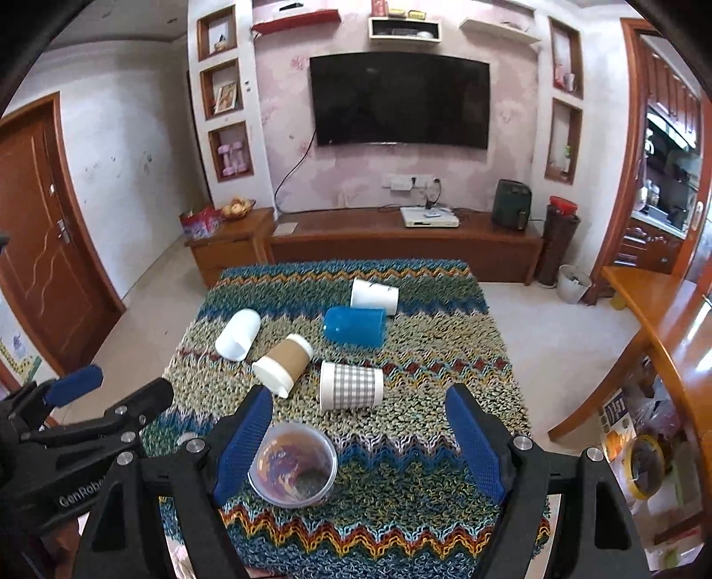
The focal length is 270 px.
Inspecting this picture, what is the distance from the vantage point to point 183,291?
5.956 feet

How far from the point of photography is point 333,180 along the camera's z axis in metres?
1.653

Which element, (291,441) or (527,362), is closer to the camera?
(291,441)

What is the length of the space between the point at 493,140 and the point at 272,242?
157.6 centimetres

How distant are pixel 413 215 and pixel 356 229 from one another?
0.356 metres

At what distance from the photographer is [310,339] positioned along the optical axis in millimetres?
509

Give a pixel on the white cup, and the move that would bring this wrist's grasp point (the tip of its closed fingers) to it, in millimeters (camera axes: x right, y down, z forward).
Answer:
(238, 334), offset (-216, 0, 323)

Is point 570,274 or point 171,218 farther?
point 171,218

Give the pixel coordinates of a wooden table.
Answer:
(659, 321)

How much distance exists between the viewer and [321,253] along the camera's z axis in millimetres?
1574

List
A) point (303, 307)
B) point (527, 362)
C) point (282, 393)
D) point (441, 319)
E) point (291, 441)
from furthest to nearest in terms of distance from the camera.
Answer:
point (527, 362) > point (303, 307) > point (441, 319) > point (282, 393) > point (291, 441)

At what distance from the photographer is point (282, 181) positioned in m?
1.657

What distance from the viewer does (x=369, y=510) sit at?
0.921 feet

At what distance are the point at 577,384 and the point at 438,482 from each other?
130.5 cm

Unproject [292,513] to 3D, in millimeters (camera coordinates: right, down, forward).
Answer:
(-88, 258, 279)

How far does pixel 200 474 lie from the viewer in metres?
0.062

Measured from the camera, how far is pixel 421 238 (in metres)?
1.480

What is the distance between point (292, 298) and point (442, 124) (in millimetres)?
1484

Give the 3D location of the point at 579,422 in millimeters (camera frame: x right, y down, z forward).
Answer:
(867, 429, 761)

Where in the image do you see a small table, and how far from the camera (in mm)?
(445, 526), 254 mm
